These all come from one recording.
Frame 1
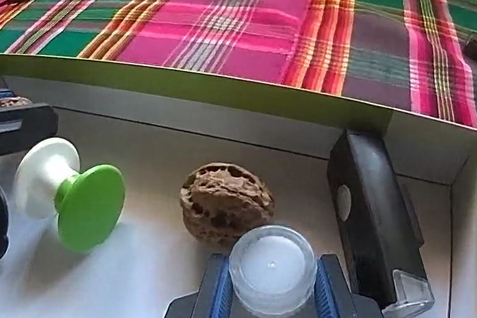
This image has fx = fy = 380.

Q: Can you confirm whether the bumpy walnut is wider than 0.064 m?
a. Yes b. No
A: b.
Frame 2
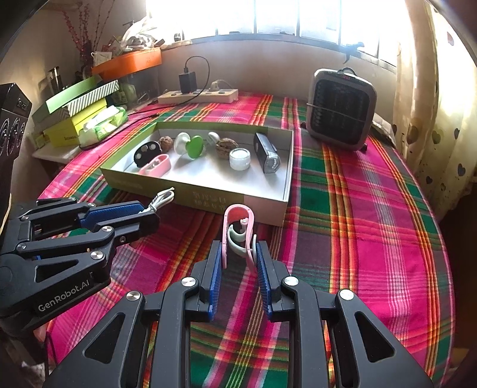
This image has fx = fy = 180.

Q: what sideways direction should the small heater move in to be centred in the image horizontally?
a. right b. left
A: b.
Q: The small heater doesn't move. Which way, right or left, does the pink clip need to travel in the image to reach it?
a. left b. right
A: b.
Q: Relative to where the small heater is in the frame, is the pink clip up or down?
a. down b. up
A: a.
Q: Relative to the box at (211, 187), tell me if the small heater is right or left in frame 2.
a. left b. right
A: b.
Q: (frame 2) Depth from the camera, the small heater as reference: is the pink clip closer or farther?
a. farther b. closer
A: b.
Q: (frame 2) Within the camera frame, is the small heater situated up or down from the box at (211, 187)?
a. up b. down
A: a.
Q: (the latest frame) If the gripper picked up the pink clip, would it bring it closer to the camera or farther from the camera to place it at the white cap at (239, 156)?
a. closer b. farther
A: b.
